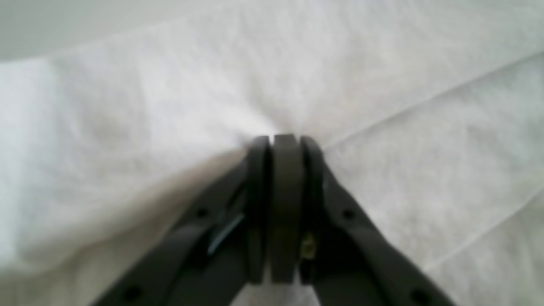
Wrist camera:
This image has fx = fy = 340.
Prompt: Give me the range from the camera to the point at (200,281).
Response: roughly 7.4 centimeters

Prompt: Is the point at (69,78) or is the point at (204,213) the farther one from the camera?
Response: the point at (69,78)

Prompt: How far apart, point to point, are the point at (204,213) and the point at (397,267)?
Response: roughly 4.7 centimeters

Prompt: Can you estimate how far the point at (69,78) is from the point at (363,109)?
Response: roughly 11.2 centimeters

